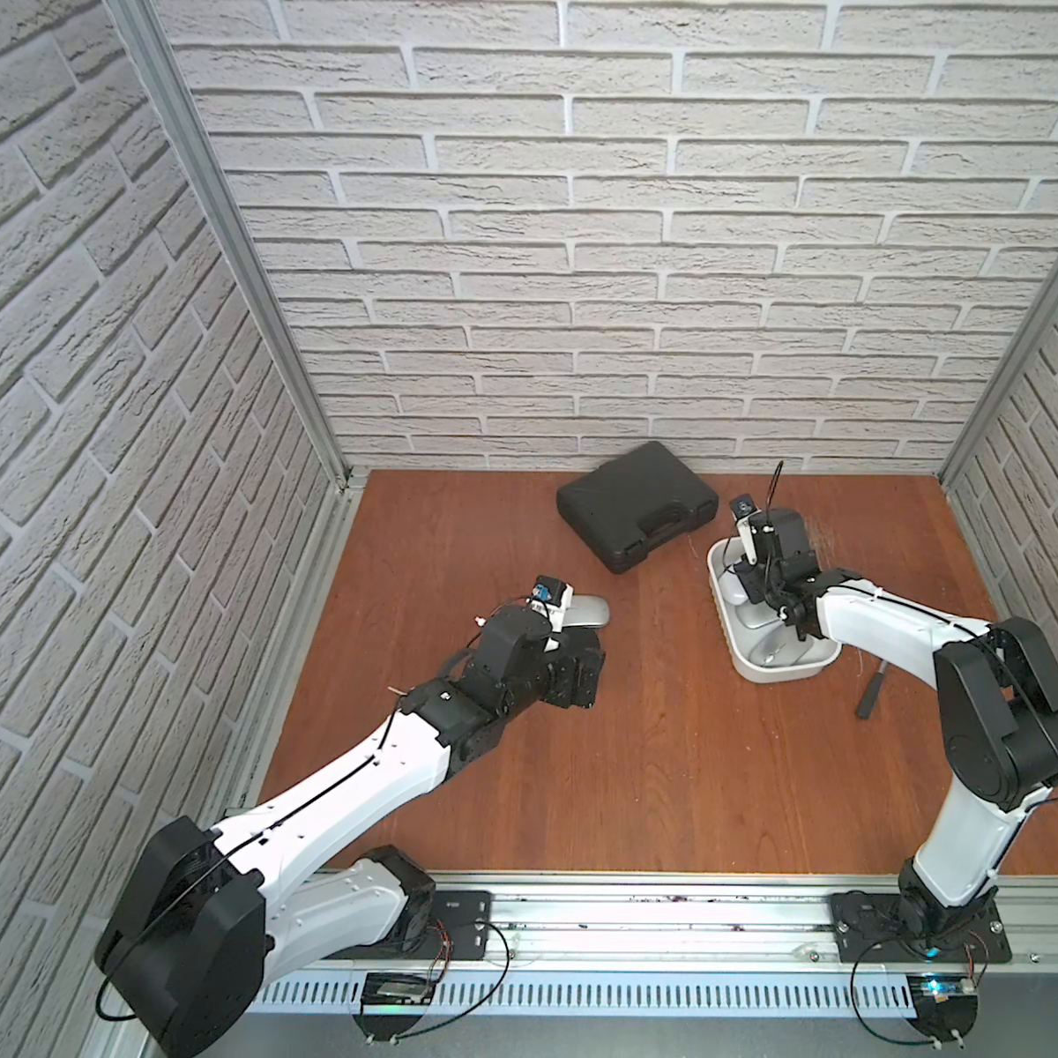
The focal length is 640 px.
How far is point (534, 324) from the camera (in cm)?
102.7
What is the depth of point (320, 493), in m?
1.218
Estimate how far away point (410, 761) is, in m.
0.528
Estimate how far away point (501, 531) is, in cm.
114.5
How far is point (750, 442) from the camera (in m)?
1.219
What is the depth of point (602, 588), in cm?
107.3
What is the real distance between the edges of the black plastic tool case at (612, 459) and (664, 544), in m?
0.195
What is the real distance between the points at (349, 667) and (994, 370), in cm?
115.9
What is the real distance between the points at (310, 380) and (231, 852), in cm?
86.5
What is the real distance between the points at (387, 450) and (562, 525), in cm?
38.4
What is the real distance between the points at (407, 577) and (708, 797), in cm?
59.6
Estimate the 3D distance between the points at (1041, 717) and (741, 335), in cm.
72.3
